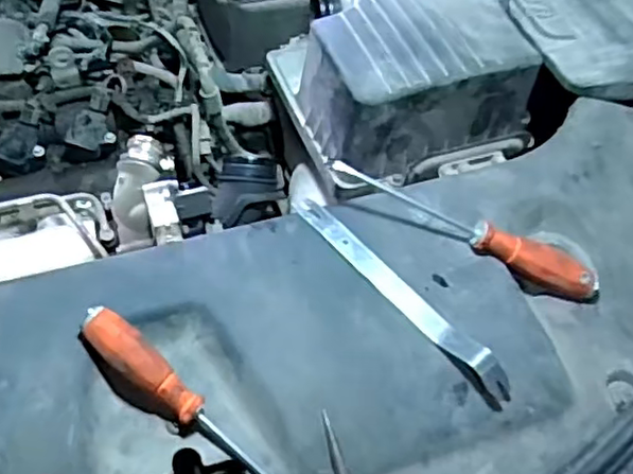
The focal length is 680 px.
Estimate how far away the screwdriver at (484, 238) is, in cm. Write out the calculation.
Opposite edges: (332, 170), (596, 276)
Actual size parallel to the image plane ≈ 25.7 cm
Size in pixels = √((596 − 332)² + (276 − 170)²) = 284 px
Distance = focal length × actual size / size in pixels = 680 × 25.7 / 284 = 61.5 cm
